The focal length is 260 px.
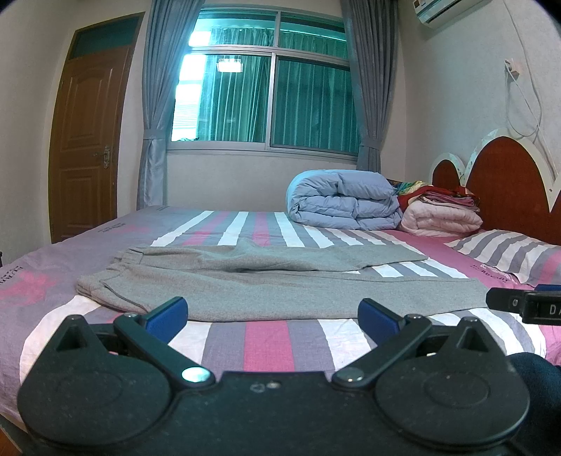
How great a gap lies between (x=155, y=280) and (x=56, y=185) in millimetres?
2046

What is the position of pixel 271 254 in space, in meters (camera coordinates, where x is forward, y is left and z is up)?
(0.592, 0.009, -0.044)

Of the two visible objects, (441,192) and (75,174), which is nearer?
(441,192)

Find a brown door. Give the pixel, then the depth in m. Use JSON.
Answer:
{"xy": [88, 147], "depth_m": 1.564}

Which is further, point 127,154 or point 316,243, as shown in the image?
point 127,154

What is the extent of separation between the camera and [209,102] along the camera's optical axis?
1765mm

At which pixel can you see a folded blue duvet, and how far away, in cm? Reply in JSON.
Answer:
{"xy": [344, 200], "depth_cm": 110.6}

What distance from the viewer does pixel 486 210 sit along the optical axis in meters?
1.033

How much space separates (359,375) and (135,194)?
2017 mm

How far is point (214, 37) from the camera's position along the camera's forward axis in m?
1.628

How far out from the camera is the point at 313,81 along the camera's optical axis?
182.3 cm

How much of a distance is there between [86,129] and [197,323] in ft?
6.835

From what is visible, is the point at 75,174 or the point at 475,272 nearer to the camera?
the point at 475,272

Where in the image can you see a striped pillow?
(508,253)

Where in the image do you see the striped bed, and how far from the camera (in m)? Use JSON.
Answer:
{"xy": [267, 347], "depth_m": 0.270}

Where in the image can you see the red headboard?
(508, 182)

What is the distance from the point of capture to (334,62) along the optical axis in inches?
69.41

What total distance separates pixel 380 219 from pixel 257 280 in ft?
2.704

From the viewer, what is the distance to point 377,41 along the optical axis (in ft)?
5.280

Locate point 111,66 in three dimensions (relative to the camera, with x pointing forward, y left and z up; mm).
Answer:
(1444, 1317, 1354)

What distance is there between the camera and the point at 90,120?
4.982 ft

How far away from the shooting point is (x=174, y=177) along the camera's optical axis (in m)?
1.766
